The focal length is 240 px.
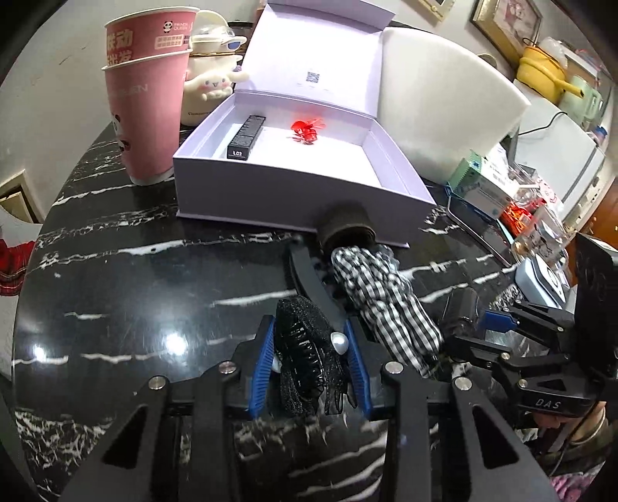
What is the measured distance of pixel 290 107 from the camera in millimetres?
301

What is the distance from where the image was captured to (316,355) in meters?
0.099

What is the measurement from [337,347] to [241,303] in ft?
0.260

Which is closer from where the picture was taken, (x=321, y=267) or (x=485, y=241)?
(x=321, y=267)

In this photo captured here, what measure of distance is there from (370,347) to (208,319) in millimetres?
101

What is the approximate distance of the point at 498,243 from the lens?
30.3 centimetres

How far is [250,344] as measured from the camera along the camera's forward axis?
94mm

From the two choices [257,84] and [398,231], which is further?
[257,84]

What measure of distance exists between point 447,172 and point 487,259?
17.1 centimetres

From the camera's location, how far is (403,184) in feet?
0.788

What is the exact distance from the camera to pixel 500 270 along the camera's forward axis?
0.263 meters

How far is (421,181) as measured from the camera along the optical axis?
0.209 m

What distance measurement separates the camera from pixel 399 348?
0.381ft

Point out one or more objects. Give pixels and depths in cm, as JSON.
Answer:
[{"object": "black hair clip", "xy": [309, 359], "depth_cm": 9.9}]

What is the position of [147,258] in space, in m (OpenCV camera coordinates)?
(-0.122, -0.002, 0.151)

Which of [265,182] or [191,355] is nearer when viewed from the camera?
[191,355]

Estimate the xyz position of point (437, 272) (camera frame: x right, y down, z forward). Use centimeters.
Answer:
(13.5, 1.2, 22.0)

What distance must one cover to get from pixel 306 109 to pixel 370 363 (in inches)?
13.73
